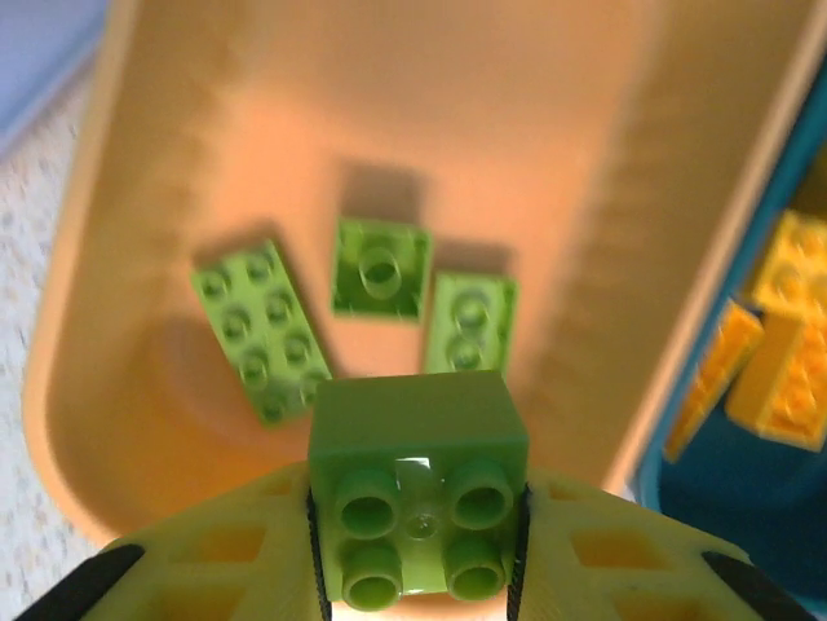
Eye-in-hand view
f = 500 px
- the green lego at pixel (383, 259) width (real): 3.1 cm
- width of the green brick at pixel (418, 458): 3.3 cm
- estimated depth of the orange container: 19.1 cm
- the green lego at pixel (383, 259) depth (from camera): 16.7 cm
